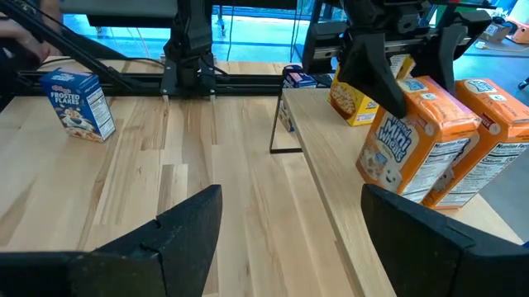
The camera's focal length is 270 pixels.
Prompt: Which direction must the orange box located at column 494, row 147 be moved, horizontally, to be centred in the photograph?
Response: Left.

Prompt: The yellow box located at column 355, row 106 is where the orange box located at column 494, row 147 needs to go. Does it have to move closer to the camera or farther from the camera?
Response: Farther.

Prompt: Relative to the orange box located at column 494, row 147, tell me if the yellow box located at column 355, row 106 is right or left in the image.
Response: Left.

